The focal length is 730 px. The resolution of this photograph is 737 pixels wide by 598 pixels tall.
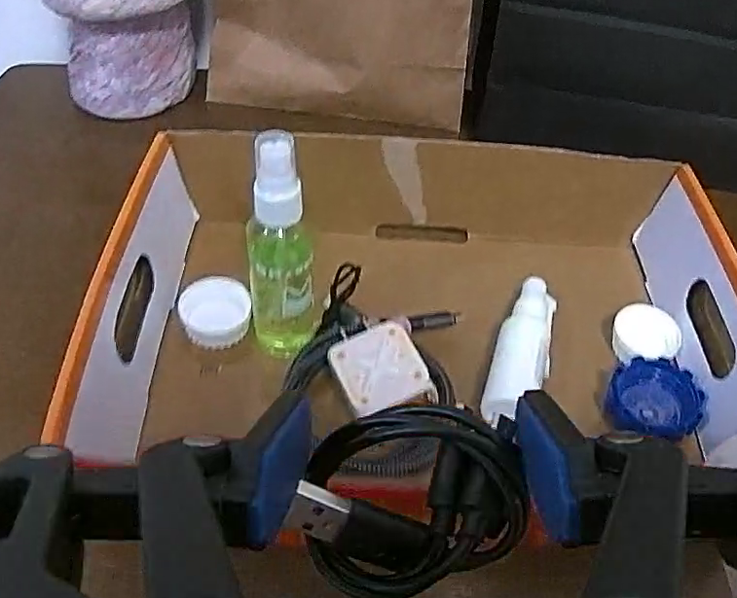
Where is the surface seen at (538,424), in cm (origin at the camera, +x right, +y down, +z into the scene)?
(3.1, 2.3, 12.9)

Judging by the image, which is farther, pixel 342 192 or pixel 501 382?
pixel 342 192

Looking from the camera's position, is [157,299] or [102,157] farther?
[102,157]

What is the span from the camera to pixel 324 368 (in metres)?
0.379

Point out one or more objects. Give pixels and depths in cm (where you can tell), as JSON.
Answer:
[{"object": "box", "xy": [421, 203], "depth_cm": 45.4}, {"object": "cable", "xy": [411, 505]}]

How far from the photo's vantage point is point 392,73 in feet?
1.754

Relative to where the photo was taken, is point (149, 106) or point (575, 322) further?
point (149, 106)

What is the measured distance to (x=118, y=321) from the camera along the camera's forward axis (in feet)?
1.125

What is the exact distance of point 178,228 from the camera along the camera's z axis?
43.0 centimetres

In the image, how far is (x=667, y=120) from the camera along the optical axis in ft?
1.633

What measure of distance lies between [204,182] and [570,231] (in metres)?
0.239

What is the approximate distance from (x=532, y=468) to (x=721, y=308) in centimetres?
28.8

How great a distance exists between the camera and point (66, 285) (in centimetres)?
42.2

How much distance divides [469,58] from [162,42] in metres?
0.243

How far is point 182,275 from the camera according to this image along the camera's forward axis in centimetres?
42.9

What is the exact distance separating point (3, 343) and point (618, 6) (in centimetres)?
44.9

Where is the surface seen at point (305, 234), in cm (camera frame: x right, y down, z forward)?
(-3.0, -3.0, 34.5)

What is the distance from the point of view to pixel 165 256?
0.407 meters
